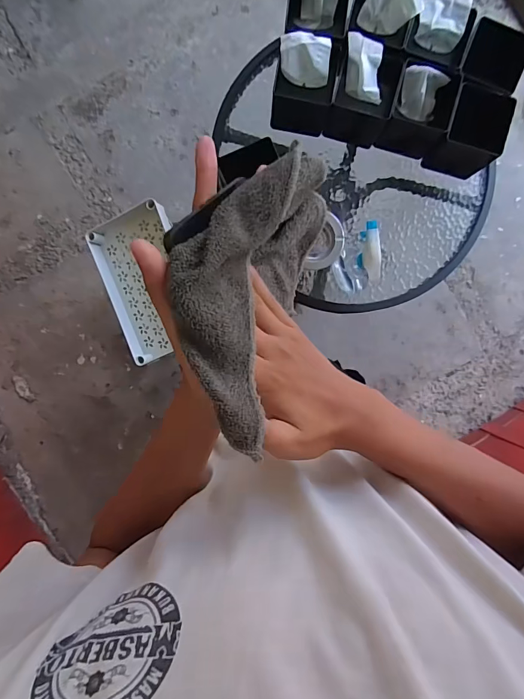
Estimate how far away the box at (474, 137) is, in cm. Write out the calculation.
Edge pixels: (497, 93), (450, 176)
Physical span ≈ 19.3 cm
Span in the image = √((497 - 450)² + (176 - 93)²) = 95 px
Focal length ≈ 370 px
Distance = focal length · physical span / span in the image = 370 · 19.3 / 95 = 75.2 cm
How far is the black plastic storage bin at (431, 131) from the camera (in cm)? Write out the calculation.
Edge pixels: (449, 75), (410, 158)
Physical span ≈ 18.1 cm
Span in the image = √((449 - 410)² + (158 - 75)²) = 92 px
Distance = focal length · physical span / span in the image = 370 · 18.1 / 92 = 72.8 cm
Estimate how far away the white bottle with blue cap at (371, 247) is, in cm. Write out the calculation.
Edge pixels: (372, 220), (371, 282)
Physical span ≈ 10.4 cm
Span in the image = √((372 - 371)² + (282 - 220)²) = 62 px
Distance = focal length · physical span / span in the image = 370 · 10.4 / 62 = 62.1 cm
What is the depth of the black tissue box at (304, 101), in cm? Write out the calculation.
Edge pixels: (334, 39), (315, 137)
Physical span ≈ 19.3 cm
Span in the image = √((334 - 315)² + (137 - 39)²) = 100 px
Distance = focal length · physical span / span in the image = 370 · 19.3 / 100 = 71.4 cm
